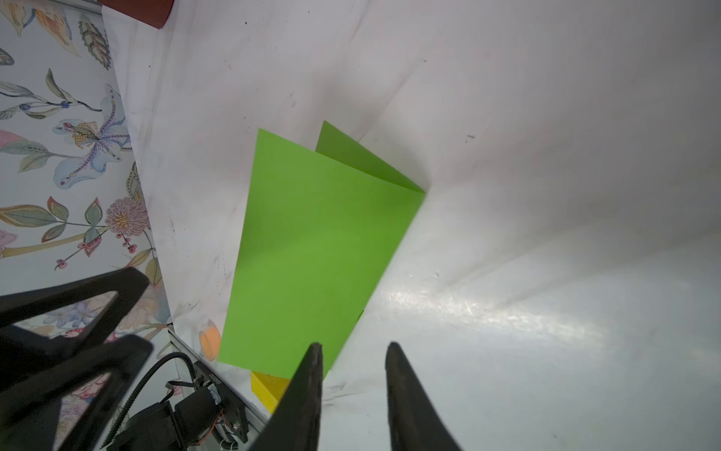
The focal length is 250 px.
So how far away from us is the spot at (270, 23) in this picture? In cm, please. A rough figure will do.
21 centimetres.

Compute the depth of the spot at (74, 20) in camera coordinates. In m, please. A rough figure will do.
0.55 metres.

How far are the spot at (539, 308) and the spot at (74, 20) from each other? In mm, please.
934 millimetres.

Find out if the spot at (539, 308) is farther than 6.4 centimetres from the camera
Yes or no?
Yes.

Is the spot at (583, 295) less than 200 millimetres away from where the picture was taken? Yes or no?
Yes.

